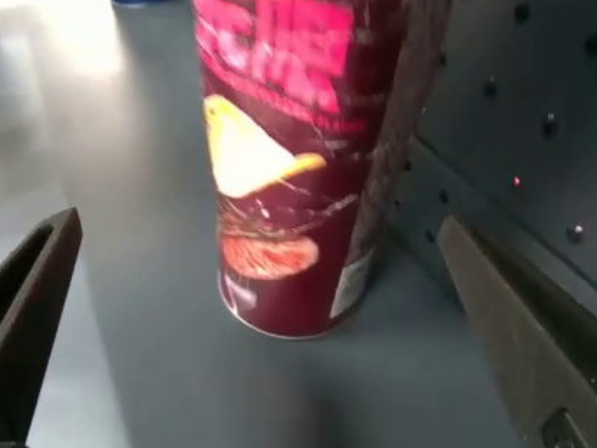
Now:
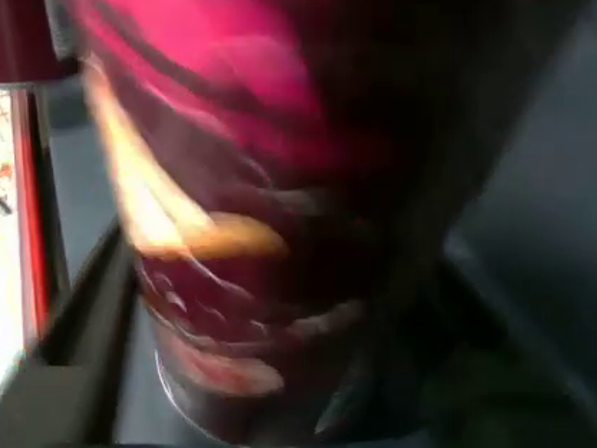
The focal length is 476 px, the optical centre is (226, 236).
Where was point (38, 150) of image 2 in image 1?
out of view
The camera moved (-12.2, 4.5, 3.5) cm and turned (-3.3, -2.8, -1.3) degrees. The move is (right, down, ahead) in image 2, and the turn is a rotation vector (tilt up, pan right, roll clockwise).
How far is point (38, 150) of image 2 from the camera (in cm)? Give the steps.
Same point in image 1: out of view, so can't triangulate
Depth ≈ 23.1 cm
